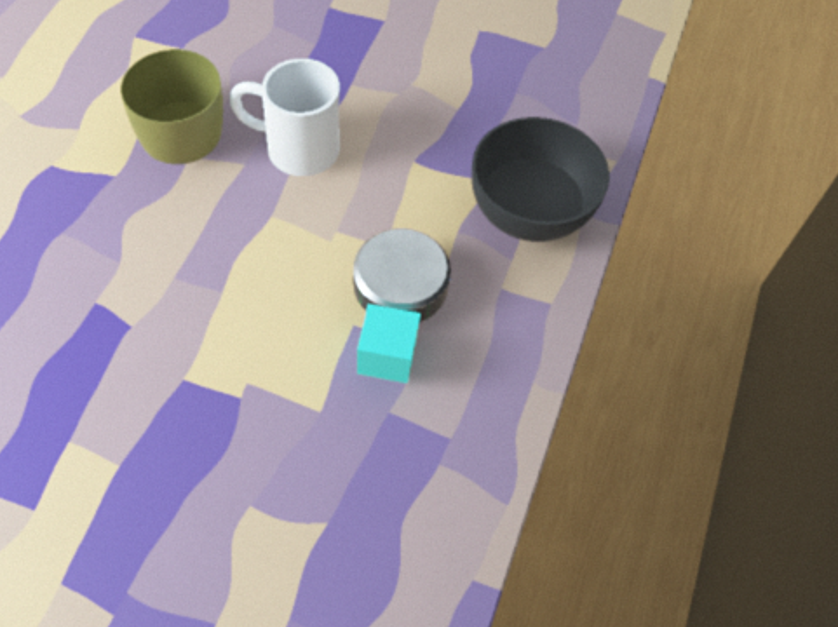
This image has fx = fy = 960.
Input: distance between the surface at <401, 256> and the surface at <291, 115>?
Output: 16.1cm
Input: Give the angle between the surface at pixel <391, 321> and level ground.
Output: 0°
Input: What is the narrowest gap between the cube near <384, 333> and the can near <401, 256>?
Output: 0.7cm
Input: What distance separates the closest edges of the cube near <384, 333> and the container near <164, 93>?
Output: 24.3cm
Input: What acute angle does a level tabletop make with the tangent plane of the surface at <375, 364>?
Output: 90°
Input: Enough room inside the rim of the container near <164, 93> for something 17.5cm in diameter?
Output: nope
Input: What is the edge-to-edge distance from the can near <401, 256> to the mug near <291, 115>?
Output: 10.7cm
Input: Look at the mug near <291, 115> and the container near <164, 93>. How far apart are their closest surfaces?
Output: 0.8cm
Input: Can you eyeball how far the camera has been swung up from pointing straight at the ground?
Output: 30°
